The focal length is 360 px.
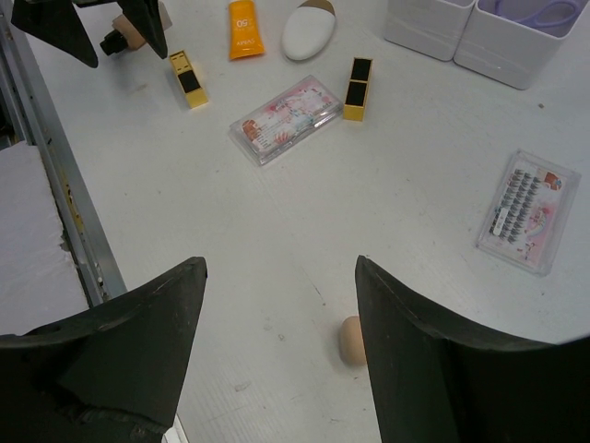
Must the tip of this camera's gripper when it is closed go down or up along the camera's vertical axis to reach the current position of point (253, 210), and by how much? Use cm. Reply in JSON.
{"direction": "up", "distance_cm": 3.3}

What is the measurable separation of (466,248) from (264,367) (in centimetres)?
21.6

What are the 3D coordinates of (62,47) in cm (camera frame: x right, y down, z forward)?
(-23.4, -18.0, 35.9)

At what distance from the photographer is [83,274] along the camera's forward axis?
361 mm

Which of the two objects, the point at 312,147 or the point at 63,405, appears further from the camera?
the point at 312,147

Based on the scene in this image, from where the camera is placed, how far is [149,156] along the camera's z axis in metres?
0.413

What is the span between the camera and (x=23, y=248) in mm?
374

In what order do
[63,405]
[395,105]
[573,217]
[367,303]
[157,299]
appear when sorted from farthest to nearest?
1. [395,105]
2. [573,217]
3. [367,303]
4. [157,299]
5. [63,405]

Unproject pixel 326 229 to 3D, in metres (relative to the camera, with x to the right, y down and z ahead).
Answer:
(0.031, 0.002, 0.358)

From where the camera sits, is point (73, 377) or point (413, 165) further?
point (413, 165)

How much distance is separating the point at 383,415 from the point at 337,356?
21.1cm

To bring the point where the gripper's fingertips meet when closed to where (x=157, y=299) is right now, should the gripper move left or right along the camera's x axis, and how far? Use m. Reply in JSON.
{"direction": "left", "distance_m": 0.032}

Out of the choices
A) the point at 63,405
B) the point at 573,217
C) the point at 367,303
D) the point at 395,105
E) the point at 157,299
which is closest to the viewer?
the point at 63,405

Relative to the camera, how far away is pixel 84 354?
0.066m

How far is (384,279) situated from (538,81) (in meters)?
0.430

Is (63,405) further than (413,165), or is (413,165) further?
(413,165)

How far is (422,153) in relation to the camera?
386 millimetres

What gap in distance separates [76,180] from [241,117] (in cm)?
20.3

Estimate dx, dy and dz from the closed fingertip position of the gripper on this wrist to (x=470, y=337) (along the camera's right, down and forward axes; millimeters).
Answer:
(41, 5, -78)

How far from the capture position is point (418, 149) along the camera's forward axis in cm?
38.8

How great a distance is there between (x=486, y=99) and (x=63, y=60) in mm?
550

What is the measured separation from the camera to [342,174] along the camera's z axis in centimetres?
38.2

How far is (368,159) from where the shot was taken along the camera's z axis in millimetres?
388

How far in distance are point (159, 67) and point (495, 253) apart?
0.455 metres

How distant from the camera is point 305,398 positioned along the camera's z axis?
298 mm

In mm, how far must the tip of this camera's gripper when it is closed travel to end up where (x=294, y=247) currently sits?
204

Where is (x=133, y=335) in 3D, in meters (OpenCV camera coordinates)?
(-0.039, 0.026, 0.086)
